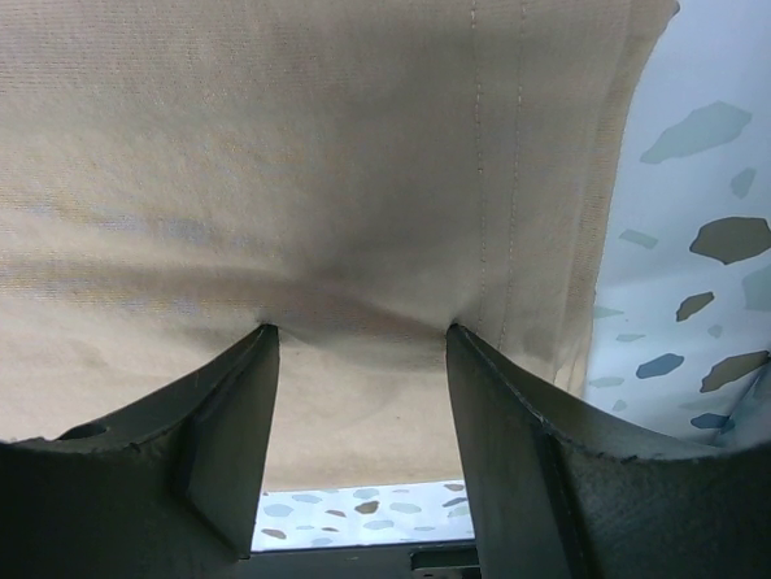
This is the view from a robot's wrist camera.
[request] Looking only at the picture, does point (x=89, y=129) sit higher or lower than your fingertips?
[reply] Higher.
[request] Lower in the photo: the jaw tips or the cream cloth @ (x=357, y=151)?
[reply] The jaw tips.
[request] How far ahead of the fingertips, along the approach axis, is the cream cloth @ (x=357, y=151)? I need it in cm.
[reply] 0.5 cm.
